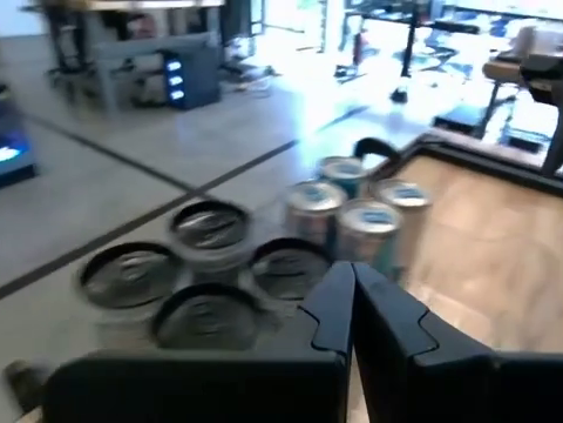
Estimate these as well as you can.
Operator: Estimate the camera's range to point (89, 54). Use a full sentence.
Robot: The range from the camera to point (89, 54) is 10.2 feet.
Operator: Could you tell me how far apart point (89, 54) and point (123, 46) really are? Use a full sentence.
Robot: The vector from point (89, 54) to point (123, 46) has a length of 1.2 feet.
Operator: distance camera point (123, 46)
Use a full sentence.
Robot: Relative to the camera, point (123, 46) sits at a depth of 9.6 feet.
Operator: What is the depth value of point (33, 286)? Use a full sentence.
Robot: The distance from the camera to point (33, 286) comes out to 5.2 feet.
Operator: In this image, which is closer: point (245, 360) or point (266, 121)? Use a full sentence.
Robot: Of point (245, 360) and point (266, 121), the lower depth value goes to point (245, 360).
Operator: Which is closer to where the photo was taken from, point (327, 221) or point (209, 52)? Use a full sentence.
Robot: For point (327, 221) versus point (209, 52), closer to the camera is point (327, 221).
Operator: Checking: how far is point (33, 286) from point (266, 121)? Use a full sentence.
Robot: The real-world distance between point (33, 286) and point (266, 121) is approximately 7.0 feet.
